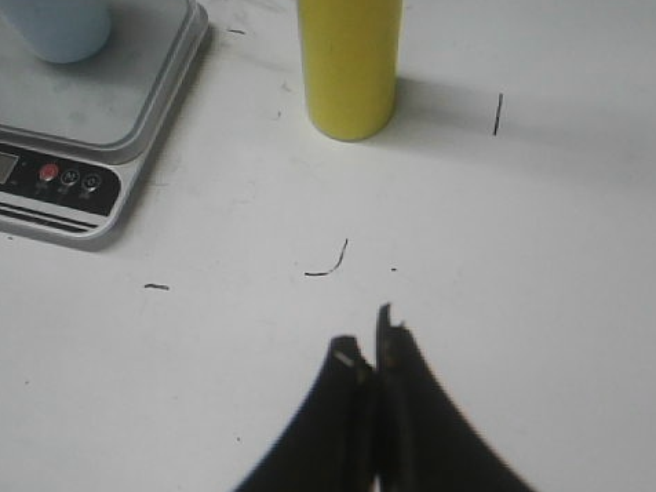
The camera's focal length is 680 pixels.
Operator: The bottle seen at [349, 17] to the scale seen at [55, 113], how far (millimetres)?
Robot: 206 millimetres
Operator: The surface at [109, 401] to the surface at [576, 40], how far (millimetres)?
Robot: 411 millimetres
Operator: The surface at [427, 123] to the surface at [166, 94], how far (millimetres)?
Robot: 181 millimetres
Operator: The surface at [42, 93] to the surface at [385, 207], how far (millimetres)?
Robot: 235 millimetres
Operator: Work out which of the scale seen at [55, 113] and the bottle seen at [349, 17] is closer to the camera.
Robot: the bottle
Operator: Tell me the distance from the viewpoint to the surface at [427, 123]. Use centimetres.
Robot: 47.6 centimetres
